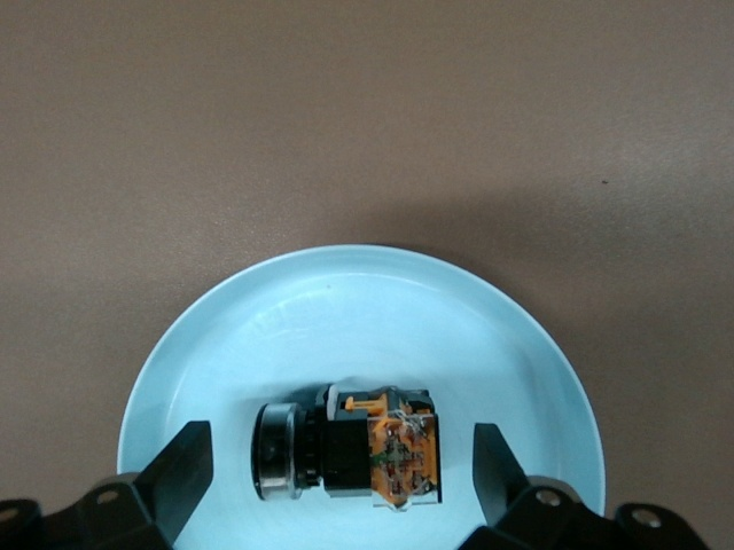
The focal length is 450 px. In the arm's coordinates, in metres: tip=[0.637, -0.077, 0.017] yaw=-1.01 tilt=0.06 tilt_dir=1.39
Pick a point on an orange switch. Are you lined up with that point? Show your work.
Orange switch: pixel (350, 460)
Spot straight below the gripper: (342, 447)
Gap right in the picture ~ 0.004 m
Gap up in the picture ~ 0.000 m
Picture right, in the arm's axes = (cos(yaw), sin(yaw)) = (cos(-1.01), sin(-1.01)) = (0.532, -0.847)
Picture up, in the arm's axes = (-sin(yaw), cos(yaw)) = (0.847, 0.532)
Move = gap right * picture right + gap up * picture up = 0.004 * (0.532, -0.847) + 0.000 * (0.847, 0.532) = (0.002, -0.003) m
New position = tip + move = (0.637, -0.077) + (0.002, -0.003) = (0.639, -0.080) m
Distance to move = sqrt(0.002**2 + (-0.003)**2) = 0.004 m
Lined up (within 0.02 m)? 0.004 < 0.02, so yes
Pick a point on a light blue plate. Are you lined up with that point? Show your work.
Light blue plate: pixel (345, 281)
Spot straight below the gripper: (342, 447)
Gap right in the picture ~ 0.002 m
Gap up in the picture ~ 0.061 m
Picture right, in the arm's axes = (cos(yaw), sin(yaw)) = (cos(-1.01), sin(-1.01)) = (0.532, -0.847)
Picture up, in the arm's axes = (-sin(yaw), cos(yaw)) = (0.847, 0.532)
Move = gap right * picture right + gap up * picture up = 0.002 * (0.532, -0.847) + 0.061 * (0.847, 0.532) = (0.053, 0.031) m
New position = tip + move = (0.637, -0.077) + (0.053, 0.031) = (0.690, -0.046) m
Distance to move = sqrt(0.053**2 + 0.031**2) = 0.061 m
Lined up (within 0.02 m)? 0.061 >= 0.02, so no
